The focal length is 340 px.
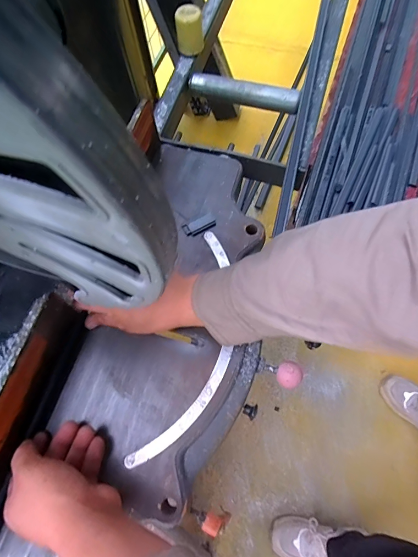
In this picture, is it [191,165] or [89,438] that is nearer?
[89,438]

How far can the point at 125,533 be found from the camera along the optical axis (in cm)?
26.9

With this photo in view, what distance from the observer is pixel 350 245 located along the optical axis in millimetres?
285

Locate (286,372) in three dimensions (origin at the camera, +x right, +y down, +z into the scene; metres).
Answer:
(0.095, 0.114, 0.411)

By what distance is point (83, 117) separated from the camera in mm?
97

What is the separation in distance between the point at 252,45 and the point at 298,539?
6.437 feet

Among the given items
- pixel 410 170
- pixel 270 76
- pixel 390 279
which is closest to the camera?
pixel 390 279

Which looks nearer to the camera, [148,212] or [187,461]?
[148,212]

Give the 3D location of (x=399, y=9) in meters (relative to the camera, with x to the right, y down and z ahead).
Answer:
(0.758, -1.070, 1.345)

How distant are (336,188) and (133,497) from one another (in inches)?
39.53

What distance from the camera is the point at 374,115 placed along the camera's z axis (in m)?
1.200

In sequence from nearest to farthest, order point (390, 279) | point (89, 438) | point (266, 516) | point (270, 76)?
point (390, 279) → point (89, 438) → point (266, 516) → point (270, 76)

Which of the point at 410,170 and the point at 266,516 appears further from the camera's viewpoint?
the point at 410,170

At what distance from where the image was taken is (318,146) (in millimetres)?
1185

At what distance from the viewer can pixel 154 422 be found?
37.9 centimetres

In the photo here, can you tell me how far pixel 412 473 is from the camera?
97.5cm

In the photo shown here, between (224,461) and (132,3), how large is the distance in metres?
1.482

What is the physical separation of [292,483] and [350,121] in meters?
1.182

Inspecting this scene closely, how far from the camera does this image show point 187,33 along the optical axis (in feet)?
1.828

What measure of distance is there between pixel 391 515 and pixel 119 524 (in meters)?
0.995

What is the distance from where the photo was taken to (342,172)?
3.533ft

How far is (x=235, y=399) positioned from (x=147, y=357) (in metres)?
0.115

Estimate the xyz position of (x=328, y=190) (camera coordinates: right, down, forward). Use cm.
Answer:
(37.8, -27.8, 107.4)
